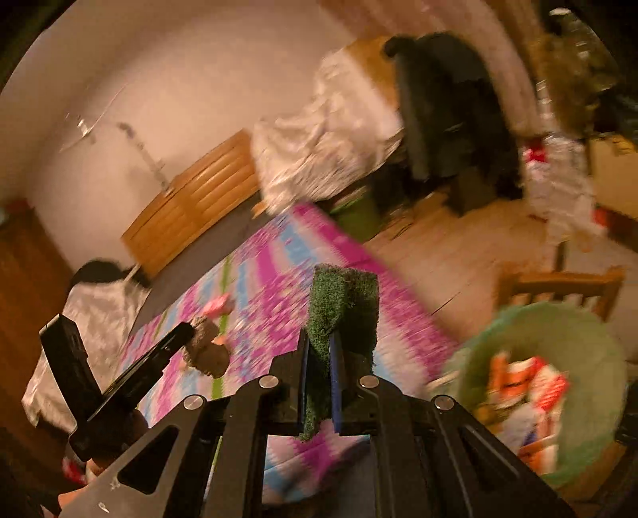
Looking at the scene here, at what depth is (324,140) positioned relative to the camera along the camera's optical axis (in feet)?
4.324

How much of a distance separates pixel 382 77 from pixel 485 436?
1641 millimetres

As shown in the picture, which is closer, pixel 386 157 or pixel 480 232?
pixel 480 232

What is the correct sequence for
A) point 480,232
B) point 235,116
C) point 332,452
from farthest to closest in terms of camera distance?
point 235,116 > point 480,232 > point 332,452

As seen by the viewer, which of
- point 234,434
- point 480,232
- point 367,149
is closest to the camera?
point 234,434

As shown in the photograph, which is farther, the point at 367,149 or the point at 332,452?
the point at 367,149

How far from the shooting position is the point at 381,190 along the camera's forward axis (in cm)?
147.5

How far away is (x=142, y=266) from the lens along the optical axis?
1879 mm

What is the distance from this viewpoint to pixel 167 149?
158.7 cm

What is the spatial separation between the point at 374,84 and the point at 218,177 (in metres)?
1.386

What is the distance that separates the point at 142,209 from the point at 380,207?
6.542 feet

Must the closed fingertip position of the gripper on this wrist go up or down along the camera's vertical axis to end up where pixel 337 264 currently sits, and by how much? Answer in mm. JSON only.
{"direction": "up", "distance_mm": 53}

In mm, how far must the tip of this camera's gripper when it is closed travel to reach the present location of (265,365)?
379

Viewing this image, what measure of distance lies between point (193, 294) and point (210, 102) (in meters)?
1.616

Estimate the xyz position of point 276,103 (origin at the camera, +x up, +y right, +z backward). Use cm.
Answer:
(140.3, -34.6, -167.1)

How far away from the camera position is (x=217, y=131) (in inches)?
65.51

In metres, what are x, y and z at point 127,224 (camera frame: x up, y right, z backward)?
(0.434, -1.758, -1.729)

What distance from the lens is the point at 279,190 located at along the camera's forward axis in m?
1.324

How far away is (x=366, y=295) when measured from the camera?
4.44 inches

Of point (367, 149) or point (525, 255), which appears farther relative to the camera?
point (367, 149)

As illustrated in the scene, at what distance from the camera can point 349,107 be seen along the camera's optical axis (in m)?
1.305

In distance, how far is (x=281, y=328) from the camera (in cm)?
52.2

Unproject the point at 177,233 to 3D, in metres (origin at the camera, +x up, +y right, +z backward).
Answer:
(0.335, -1.217, -1.861)

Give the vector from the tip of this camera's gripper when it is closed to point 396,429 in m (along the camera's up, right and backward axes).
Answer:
(-0.005, 0.020, 0.076)

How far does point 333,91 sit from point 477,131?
1053 millimetres

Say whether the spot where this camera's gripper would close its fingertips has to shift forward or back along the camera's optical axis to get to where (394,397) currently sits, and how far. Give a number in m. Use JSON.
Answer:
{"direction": "back", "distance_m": 0.062}

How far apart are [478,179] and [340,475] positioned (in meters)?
1.507
